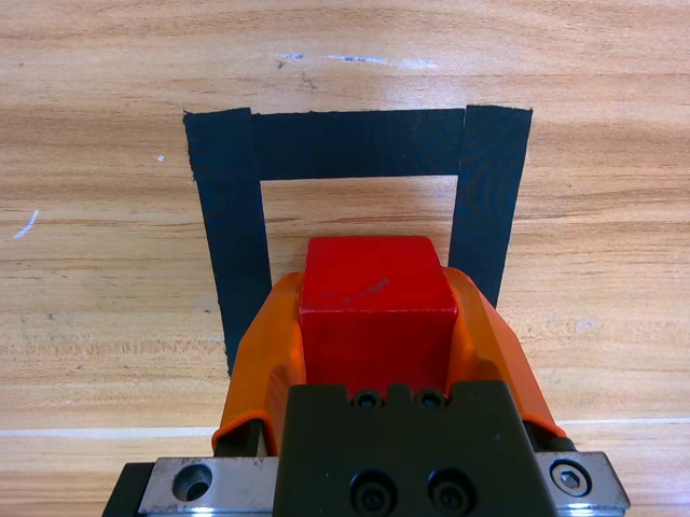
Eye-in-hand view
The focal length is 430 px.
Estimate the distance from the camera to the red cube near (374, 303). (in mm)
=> 108 millimetres
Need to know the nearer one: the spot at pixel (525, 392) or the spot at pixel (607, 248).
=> The spot at pixel (525, 392)
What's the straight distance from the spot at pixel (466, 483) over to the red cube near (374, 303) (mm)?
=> 51 millimetres
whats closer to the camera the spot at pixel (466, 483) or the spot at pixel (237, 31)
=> The spot at pixel (466, 483)
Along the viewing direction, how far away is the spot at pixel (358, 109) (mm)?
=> 124 millimetres
